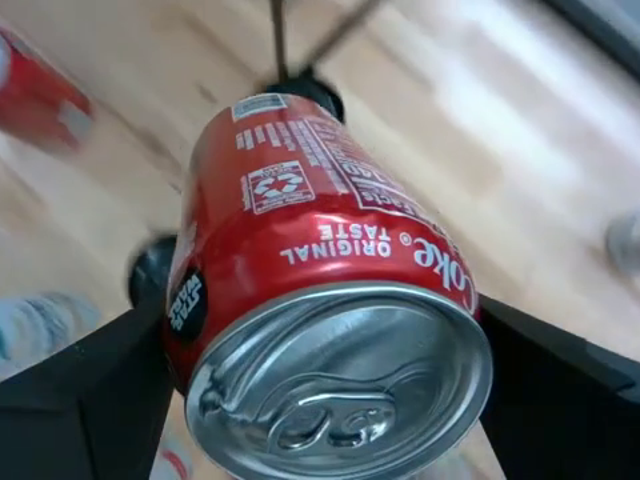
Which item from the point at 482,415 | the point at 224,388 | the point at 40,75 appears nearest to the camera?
the point at 224,388

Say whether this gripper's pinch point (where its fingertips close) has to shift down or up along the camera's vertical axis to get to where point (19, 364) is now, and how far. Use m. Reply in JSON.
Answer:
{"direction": "down", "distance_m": 0.059}

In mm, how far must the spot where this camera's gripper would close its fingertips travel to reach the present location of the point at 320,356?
38

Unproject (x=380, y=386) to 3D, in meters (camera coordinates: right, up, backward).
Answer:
(0.011, -0.026, -0.078)

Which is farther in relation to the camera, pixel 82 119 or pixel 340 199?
pixel 82 119

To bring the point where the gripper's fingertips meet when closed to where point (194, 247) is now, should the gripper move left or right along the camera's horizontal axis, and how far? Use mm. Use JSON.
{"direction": "left", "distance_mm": 26}

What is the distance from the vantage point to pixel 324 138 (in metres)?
0.109

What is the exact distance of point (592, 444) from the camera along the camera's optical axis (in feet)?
0.217

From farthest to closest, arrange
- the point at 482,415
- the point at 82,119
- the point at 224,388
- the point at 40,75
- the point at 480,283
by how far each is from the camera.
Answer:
1. the point at 480,283
2. the point at 82,119
3. the point at 40,75
4. the point at 482,415
5. the point at 224,388

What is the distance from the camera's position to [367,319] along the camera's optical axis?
0.232ft

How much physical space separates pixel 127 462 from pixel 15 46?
0.312m

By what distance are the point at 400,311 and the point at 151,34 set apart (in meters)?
0.418

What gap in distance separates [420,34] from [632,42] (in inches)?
7.51

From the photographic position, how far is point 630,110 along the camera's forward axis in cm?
41.9

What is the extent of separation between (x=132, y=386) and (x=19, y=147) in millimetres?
406

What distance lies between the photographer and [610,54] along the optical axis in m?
0.416

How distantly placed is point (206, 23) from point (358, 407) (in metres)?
0.411

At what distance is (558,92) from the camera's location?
1.365ft

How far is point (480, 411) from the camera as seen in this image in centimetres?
8.5

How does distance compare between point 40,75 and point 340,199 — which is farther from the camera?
point 40,75

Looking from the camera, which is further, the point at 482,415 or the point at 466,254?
the point at 466,254

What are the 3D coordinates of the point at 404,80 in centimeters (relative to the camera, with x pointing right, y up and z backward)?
(7.7, 14.8, -40.7)

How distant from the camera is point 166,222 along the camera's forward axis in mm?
382

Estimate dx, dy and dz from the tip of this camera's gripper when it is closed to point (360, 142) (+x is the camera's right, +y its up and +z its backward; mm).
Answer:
(35, 107, -291)

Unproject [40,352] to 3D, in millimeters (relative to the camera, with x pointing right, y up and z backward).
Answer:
(-188, -76, -277)

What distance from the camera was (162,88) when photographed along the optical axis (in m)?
0.390

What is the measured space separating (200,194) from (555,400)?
0.256 ft
